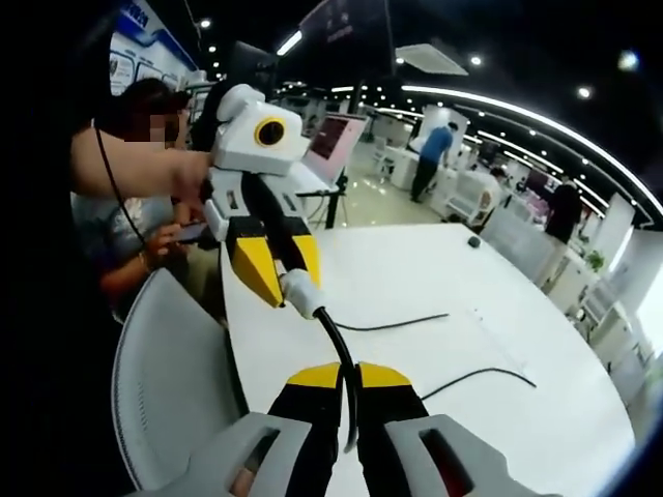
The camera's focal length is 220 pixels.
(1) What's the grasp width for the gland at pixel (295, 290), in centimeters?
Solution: Just about 1.8 cm.
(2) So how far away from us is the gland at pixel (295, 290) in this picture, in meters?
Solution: Depth: 0.124 m.
